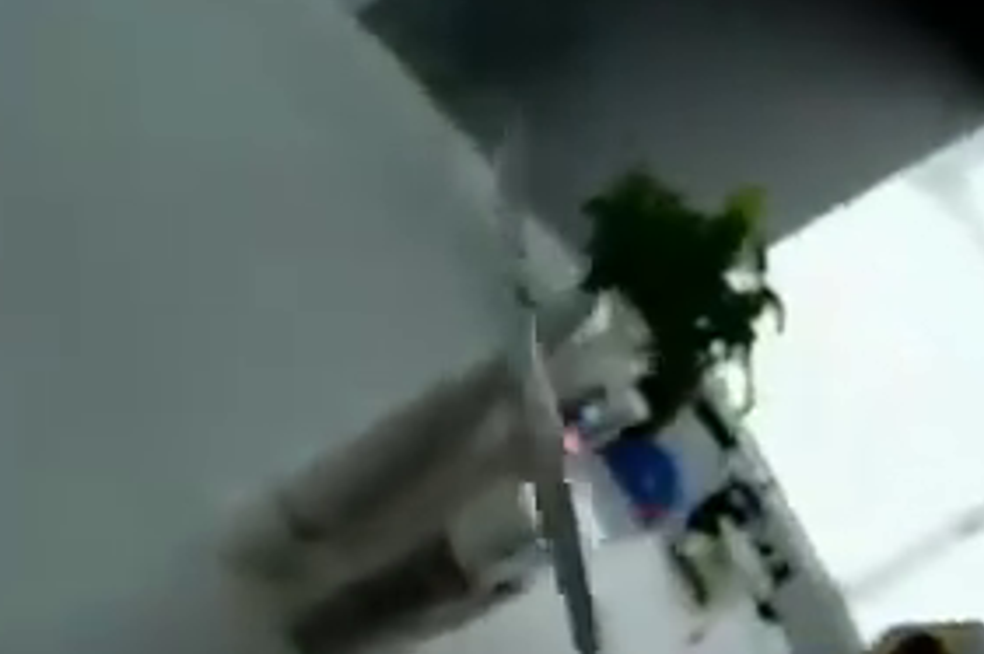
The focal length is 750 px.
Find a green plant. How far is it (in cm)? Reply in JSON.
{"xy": [684, 264], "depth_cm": 107.7}
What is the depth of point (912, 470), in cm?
219.8
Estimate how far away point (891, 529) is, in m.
2.177
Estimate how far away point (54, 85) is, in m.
0.289
